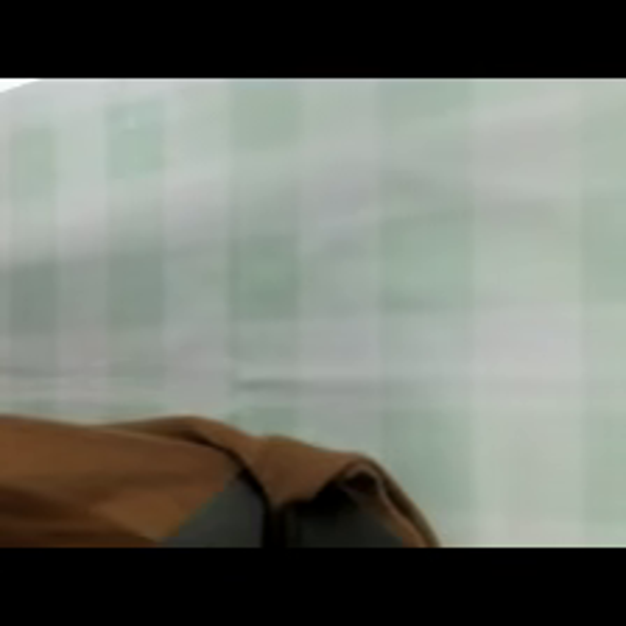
[request] How far is the spot at pixel x=219, y=311 to the spot at pixel x=465, y=280 (cm)?
[reply] 12.1 cm.
[request] what is distance of the spot at pixel x=71, y=110 to the camera
In cm, please.
[reply] 37.3 cm.
[request] Not the pixel distance, the real one: how far is the spot at pixel x=493, y=319 from the spot at pixel x=71, y=110 (cm)?
[reply] 26.7 cm.
[request] Is the spot at pixel x=85, y=107 more in the foreground than the spot at pixel x=554, y=370? Return a boolean.
[reply] False
[request] camera distance: the spot at pixel x=219, y=311 less than the spot at pixel x=465, y=280? Return a boolean.
[reply] False
[request] What's the as-the-crow-flies distance from the spot at pixel x=554, y=370 to the spot at pixel x=85, y=107 (cm)?
[reply] 28.7 cm.
[request] Work out how far the spot at pixel x=593, y=297 is from the camera's viewpoint. In cm, please.
[reply] 24.2 cm.
